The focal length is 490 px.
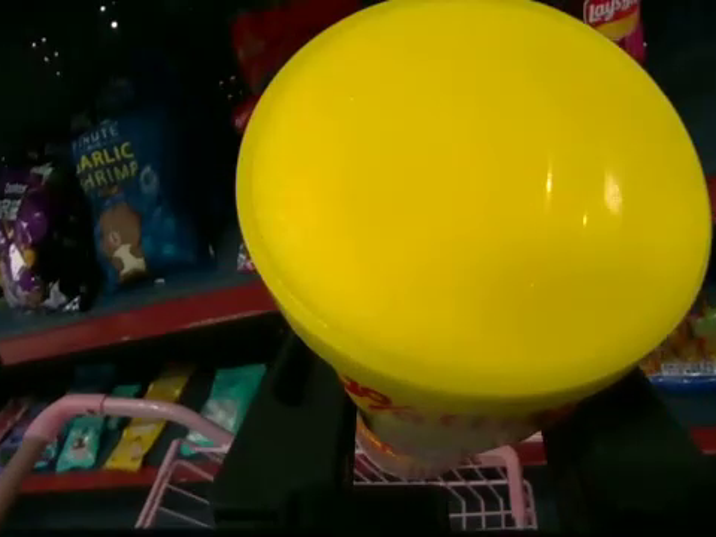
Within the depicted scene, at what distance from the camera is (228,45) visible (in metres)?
0.706

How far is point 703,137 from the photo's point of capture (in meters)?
0.405

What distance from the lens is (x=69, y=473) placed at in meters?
1.039

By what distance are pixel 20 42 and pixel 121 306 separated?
445 millimetres

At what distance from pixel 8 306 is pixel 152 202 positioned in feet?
1.397

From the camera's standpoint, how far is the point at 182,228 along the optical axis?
0.645 meters

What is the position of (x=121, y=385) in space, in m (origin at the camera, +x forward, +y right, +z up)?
(1.183, -0.550, -0.277)

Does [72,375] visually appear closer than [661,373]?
No

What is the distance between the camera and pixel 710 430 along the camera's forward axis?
1.952 ft

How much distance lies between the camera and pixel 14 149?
3.039 feet

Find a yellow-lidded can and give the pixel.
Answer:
(472, 209)

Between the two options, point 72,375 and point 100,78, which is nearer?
point 100,78

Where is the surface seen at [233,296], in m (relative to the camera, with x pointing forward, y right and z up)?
(0.577, -0.142, -0.033)

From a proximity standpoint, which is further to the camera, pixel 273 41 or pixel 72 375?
pixel 72 375

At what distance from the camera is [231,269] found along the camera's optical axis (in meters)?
0.611

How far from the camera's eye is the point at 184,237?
0.642 meters

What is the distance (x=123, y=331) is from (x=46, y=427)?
0.449 feet

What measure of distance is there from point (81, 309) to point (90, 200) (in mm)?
157
